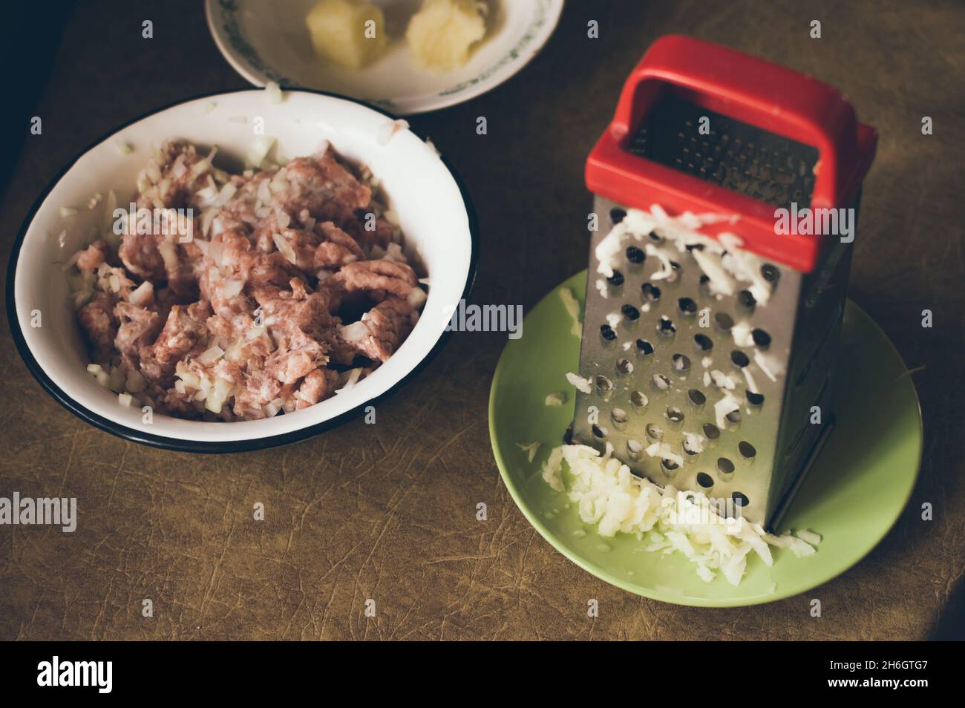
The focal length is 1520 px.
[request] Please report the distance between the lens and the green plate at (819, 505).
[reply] 69.9cm
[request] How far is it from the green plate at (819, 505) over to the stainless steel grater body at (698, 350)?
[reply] 11.4cm
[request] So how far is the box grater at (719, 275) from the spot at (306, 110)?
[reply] 28.8cm
